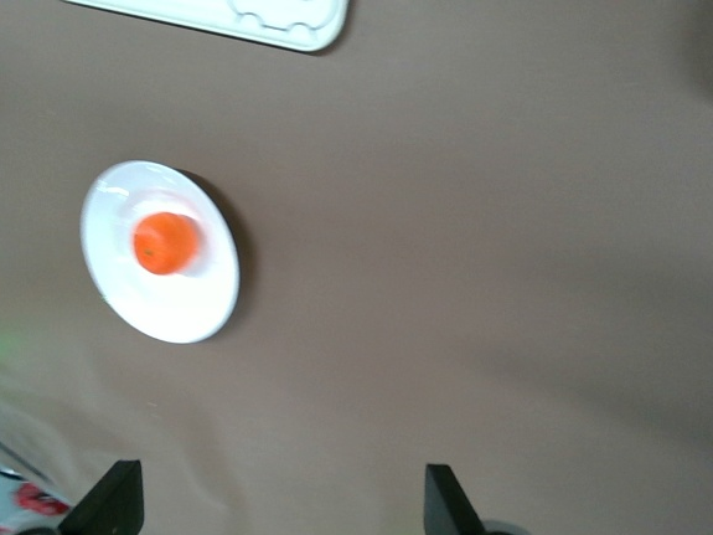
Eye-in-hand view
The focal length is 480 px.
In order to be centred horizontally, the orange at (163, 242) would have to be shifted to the right.
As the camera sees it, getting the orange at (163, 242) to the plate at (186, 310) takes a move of 0.5 cm to the right, 7.8 cm down and 7.9 cm forward.
